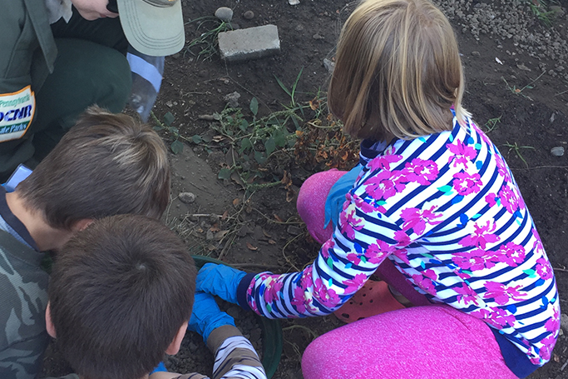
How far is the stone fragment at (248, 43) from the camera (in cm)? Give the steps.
Endpoints: (218, 49), (279, 38)
Physical span ≈ 28.6 cm
Apparent span = √((279 - 218)² + (49 - 38)²) = 62 px
Focal length ≈ 650 px
Distance from the camera = focal length × physical span / apparent span = 650 × 28.6 / 62 = 299.8 cm
